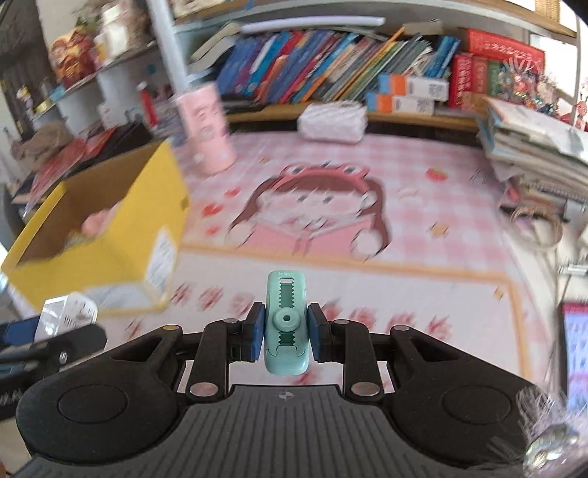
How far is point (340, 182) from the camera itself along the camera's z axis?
1.312 ft

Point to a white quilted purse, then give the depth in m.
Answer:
[333,120], 0.462 m

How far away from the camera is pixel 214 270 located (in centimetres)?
31.4

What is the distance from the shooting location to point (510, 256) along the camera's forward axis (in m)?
0.249

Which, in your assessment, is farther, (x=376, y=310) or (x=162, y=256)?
(x=162, y=256)

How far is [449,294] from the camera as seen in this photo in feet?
0.779

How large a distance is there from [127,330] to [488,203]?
508 mm

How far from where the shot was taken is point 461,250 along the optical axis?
0.272m

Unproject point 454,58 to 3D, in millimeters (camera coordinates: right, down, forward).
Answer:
(354, -388, 390)

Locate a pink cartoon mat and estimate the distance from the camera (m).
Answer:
(331, 213), 0.352 m

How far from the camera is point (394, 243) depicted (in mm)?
298

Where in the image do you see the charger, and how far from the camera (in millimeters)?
(70, 313), 145 millimeters

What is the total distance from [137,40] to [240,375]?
2.584 ft

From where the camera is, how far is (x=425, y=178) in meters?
0.379

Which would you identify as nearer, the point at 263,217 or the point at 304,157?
the point at 263,217

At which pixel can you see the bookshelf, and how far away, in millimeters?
[331, 66], 515 millimeters

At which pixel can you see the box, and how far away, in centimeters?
(110, 243), 20.6 centimeters

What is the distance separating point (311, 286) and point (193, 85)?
0.611 metres

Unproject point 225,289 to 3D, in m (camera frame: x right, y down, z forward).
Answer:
(-0.064, 0.049, 0.291)

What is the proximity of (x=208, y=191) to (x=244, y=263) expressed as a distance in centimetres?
19.1

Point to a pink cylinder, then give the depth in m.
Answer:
(206,129), 0.426 m

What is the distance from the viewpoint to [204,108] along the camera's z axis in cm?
40.4

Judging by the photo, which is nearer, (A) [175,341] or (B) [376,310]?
(A) [175,341]
